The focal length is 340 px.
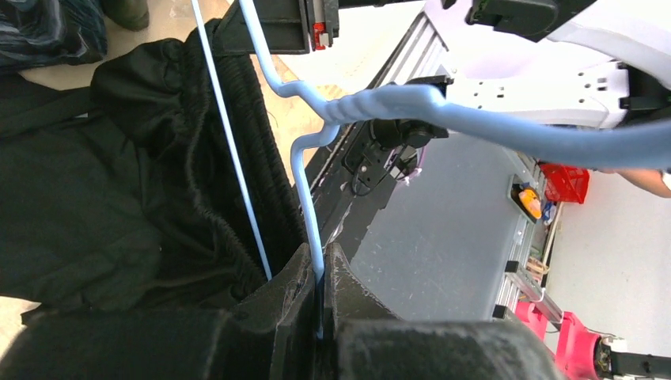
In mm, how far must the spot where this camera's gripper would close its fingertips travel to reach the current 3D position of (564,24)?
260

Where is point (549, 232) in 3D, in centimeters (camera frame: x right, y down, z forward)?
(165.7, 30.9, 267.6)

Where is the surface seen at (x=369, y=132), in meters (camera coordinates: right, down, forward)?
(0.048, -0.099, 0.558)

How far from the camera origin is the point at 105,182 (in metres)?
0.337

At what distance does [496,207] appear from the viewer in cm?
78.3

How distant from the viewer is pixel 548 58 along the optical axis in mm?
651

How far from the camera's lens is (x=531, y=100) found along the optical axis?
0.404m

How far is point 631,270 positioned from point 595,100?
2.406m

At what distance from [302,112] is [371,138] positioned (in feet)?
0.408

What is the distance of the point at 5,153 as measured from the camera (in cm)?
29.9

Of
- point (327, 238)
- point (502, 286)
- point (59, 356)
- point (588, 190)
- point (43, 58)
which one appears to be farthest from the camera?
point (588, 190)

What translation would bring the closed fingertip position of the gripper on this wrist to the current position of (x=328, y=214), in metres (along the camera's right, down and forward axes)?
(-0.010, 0.007, 0.359)

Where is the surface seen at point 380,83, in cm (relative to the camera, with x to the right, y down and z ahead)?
(7.0, -19.4, 60.1)

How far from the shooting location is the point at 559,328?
2.900ft

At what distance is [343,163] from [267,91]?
15.5cm

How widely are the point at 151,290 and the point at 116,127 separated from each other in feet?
0.559

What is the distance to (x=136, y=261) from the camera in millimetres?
346

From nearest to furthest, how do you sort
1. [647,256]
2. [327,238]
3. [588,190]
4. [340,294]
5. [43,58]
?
1. [340,294]
2. [43,58]
3. [327,238]
4. [647,256]
5. [588,190]

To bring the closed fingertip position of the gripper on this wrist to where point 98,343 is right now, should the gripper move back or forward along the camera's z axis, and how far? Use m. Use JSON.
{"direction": "back", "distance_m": 0.117}

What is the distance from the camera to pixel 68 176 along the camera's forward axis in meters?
0.326

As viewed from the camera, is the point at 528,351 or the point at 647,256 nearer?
the point at 528,351

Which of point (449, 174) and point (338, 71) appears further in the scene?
point (449, 174)

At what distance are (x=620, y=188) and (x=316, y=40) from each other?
10.040ft

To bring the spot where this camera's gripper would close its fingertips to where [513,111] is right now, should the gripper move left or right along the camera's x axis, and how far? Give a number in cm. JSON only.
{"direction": "right", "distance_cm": 21.7}

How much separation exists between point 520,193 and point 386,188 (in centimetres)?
42.8

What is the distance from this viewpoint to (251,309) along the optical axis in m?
0.076

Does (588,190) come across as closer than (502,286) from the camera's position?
No
